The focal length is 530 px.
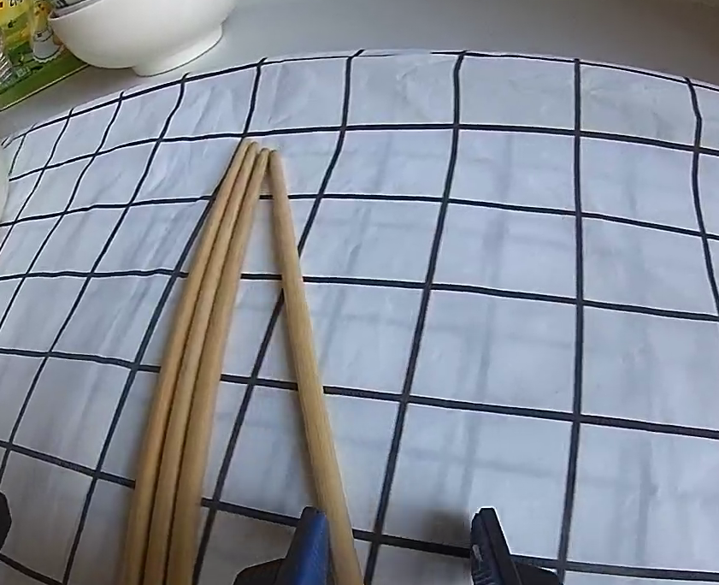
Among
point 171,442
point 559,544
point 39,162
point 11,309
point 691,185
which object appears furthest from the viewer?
point 39,162

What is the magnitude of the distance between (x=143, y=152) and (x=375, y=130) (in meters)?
0.116

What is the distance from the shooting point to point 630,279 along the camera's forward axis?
152 mm

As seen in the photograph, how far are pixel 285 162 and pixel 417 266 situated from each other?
3.24 inches

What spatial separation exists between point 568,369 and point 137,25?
0.946ft

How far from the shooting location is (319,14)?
12.78 inches

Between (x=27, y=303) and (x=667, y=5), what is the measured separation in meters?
0.421

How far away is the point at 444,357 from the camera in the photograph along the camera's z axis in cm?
14.8

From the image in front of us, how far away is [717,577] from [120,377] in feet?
0.627

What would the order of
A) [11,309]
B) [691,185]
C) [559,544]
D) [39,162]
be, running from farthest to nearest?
[39,162] → [11,309] → [691,185] → [559,544]

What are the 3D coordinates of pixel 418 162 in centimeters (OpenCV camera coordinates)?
(2.2, -5.1, 20.0)

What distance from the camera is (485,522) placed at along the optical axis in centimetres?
10.2

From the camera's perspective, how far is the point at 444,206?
0.183 meters

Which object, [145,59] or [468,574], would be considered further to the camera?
[145,59]

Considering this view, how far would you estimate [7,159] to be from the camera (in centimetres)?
29.5

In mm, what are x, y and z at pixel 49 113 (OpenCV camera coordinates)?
(-241, -153, 346)

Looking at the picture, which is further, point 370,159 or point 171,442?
point 370,159

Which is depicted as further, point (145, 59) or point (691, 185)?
point (145, 59)

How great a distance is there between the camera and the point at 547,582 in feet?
0.259

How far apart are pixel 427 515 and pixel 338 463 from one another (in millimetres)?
28

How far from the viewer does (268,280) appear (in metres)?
0.178

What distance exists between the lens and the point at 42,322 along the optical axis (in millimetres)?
194

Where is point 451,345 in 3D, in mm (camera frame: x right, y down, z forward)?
(26, 15, 149)
